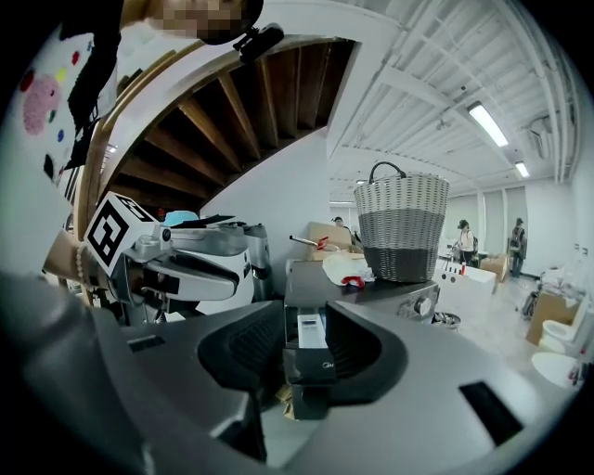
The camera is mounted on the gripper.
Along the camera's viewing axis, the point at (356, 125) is 5.8 ft out.
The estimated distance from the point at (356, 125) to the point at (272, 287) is 8.5 ft.
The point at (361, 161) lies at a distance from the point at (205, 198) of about 10.8 ft.
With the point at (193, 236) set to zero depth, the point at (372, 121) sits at 3.7 ft.
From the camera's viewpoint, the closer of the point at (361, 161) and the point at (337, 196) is the point at (361, 161).
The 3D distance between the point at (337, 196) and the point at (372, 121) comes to 11.6 ft.
